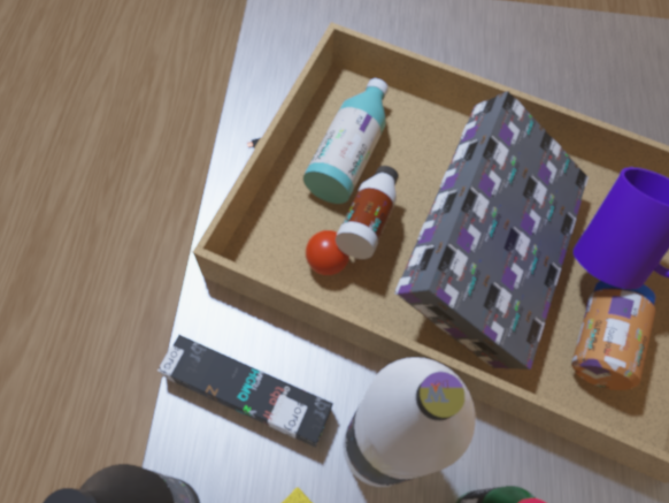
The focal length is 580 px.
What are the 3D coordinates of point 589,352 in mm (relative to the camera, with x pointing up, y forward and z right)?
(-115, 660, 290)

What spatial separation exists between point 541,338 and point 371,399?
36.3 cm

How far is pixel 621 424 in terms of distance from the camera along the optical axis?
68.5 cm

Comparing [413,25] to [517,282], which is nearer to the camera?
[517,282]

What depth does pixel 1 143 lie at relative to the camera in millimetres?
1849

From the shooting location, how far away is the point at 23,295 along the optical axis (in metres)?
1.641

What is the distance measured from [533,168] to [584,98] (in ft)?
0.863

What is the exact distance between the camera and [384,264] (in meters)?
0.754

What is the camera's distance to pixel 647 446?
0.606 meters

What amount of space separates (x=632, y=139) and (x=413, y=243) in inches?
12.66

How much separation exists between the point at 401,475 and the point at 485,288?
24.4 centimetres

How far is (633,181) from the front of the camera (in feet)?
2.227

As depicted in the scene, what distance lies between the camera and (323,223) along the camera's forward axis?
774 mm

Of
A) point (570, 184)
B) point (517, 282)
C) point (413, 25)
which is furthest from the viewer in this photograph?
point (413, 25)

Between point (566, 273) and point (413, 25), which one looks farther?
point (413, 25)

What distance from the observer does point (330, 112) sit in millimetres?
852

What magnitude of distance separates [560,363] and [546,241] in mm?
151

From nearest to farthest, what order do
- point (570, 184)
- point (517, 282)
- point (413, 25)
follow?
point (517, 282), point (570, 184), point (413, 25)

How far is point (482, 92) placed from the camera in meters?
0.813

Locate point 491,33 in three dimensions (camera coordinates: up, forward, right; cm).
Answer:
(35.0, 93.8, 25.3)

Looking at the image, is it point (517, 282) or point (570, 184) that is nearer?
point (517, 282)

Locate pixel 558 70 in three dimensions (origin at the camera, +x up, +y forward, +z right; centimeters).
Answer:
(28.3, 91.4, 35.0)

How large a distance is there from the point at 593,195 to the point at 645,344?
24.2 centimetres
